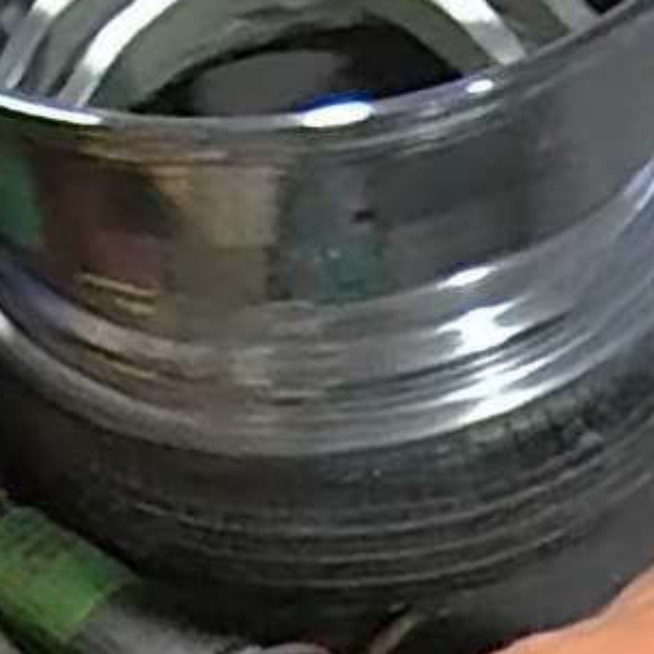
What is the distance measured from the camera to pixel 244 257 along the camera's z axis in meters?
0.806

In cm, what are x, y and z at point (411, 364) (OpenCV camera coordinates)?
(4.5, 2.0, 79.6)

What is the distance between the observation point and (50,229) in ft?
2.816

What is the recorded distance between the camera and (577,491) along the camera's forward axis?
0.832 m

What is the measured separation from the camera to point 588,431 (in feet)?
2.683

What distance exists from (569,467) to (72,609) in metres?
0.290

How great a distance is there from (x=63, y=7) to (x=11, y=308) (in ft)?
0.687

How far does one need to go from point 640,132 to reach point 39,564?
41.8 cm

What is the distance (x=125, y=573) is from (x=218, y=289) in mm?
179

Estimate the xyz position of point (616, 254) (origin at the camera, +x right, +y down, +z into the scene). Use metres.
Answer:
(0.157, -0.039, 0.802)

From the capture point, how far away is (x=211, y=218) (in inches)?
31.26

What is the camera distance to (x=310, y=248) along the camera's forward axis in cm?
72.1

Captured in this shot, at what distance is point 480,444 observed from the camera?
809 mm

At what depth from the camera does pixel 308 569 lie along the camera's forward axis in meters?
0.868

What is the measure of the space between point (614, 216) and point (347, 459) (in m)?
0.194

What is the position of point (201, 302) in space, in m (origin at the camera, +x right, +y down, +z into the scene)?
(-0.069, -0.014, 0.834)

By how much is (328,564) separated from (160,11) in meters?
0.329

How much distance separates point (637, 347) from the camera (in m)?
0.824
